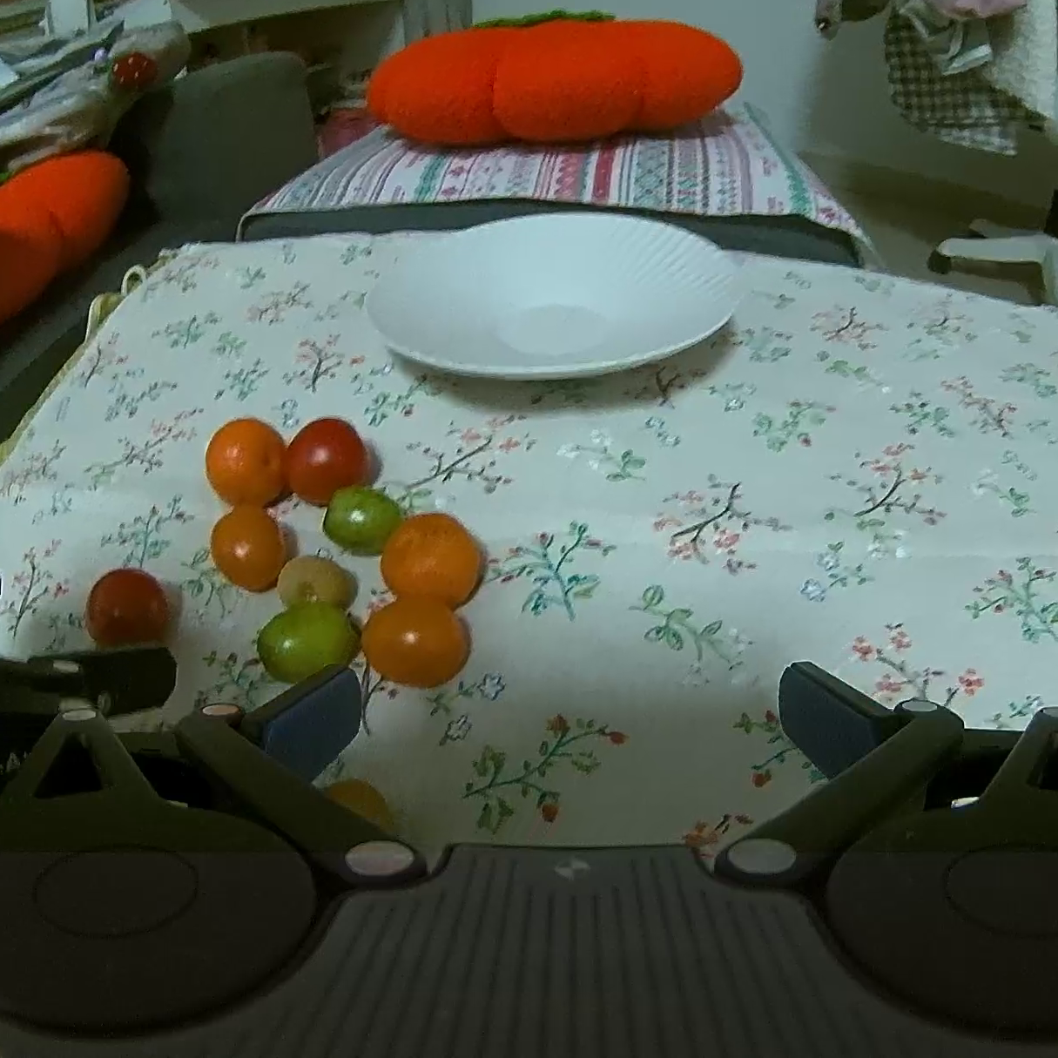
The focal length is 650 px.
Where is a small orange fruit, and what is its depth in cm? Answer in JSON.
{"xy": [432, 556], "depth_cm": 22.5}
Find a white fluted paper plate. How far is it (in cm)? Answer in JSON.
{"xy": [548, 293], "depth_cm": 40.1}
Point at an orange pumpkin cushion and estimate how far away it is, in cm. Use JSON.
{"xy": [557, 81], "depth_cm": 43.4}
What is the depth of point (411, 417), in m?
0.32
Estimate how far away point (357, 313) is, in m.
0.41
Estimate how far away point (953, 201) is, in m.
1.55
